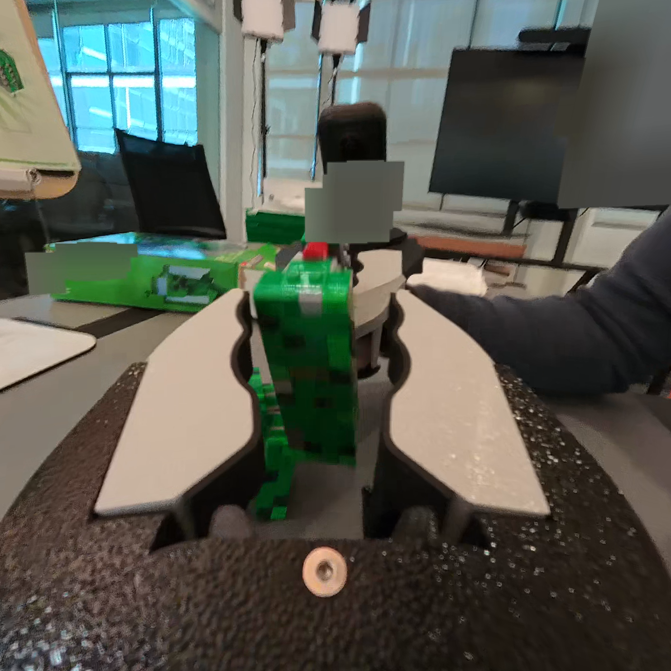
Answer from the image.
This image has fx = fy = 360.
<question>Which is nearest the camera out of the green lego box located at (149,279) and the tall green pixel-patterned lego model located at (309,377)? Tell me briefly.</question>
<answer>The tall green pixel-patterned lego model is nearer.</answer>
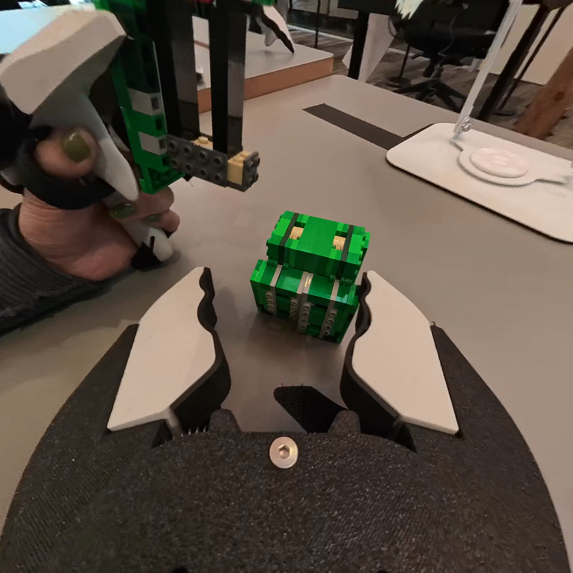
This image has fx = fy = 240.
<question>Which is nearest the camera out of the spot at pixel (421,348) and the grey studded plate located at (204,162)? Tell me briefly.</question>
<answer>The spot at pixel (421,348) is nearer.</answer>
